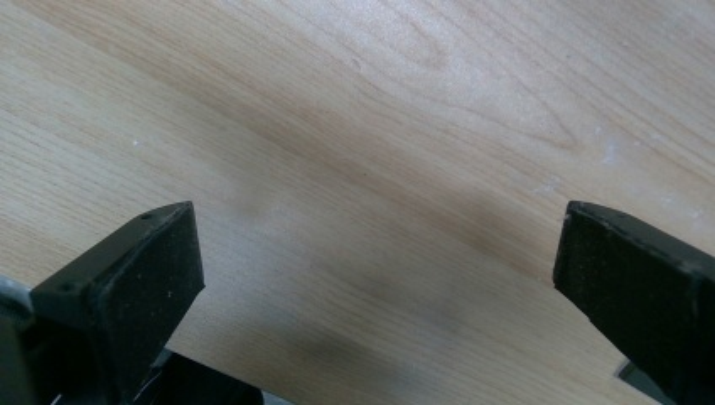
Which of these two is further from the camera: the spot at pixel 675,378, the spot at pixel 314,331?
The spot at pixel 314,331
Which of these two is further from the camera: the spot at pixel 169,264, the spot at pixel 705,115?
The spot at pixel 705,115
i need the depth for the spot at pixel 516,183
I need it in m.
Approximately 0.106 m
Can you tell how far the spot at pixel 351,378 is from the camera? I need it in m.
Approximately 0.122 m
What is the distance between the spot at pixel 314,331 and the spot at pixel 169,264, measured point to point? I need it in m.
Approximately 0.060 m
